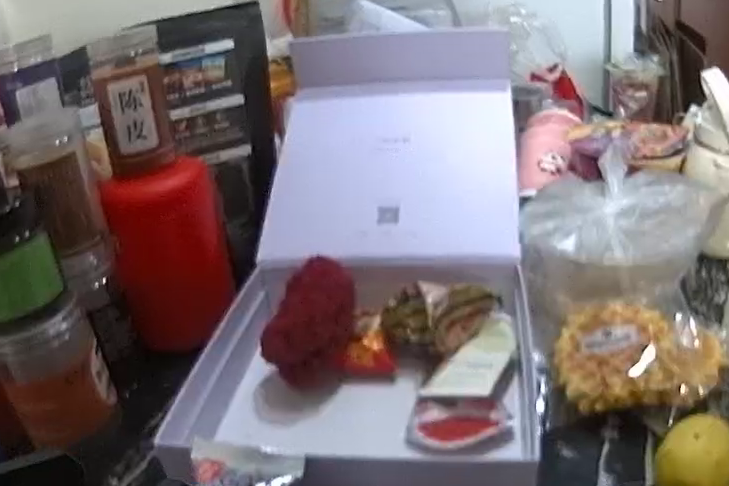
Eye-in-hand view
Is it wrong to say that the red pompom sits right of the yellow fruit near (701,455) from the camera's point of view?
yes
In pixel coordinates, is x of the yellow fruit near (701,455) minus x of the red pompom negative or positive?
positive
